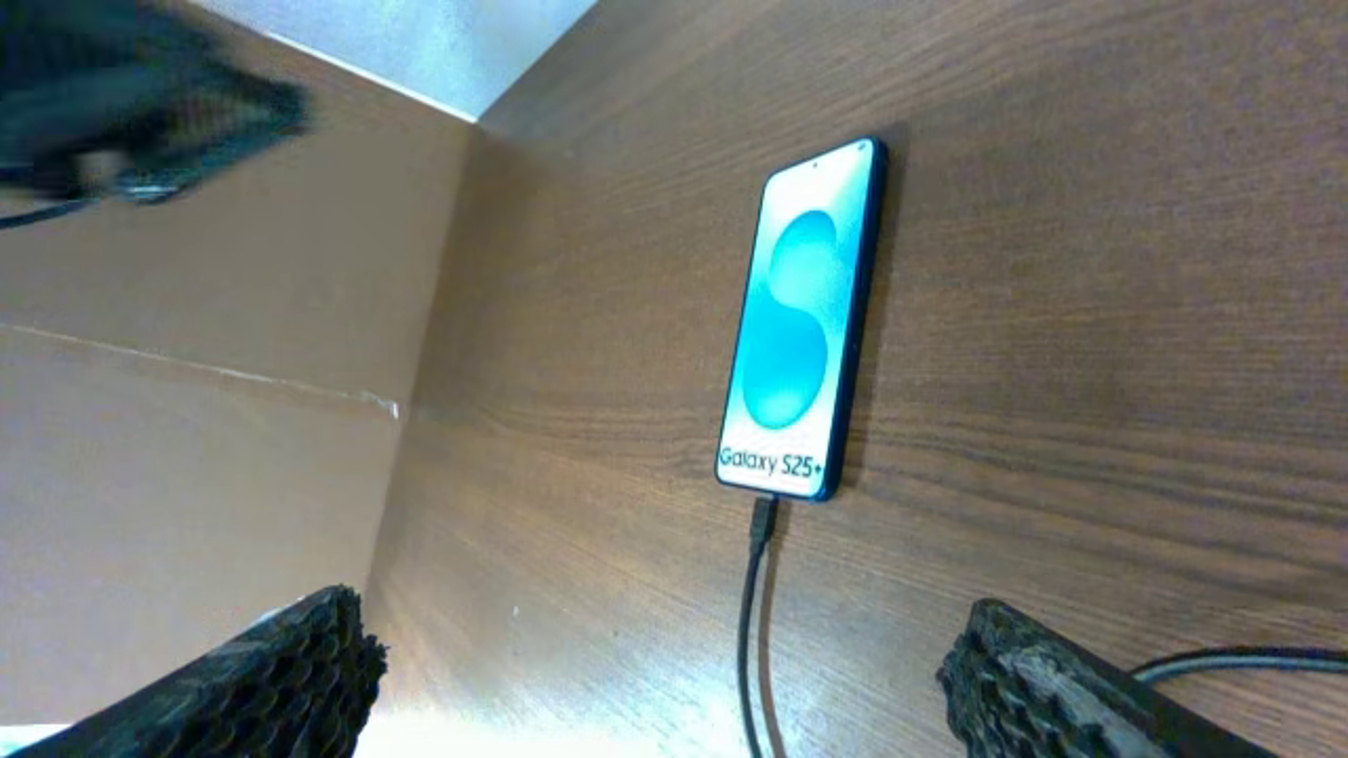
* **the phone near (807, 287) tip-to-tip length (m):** 0.159
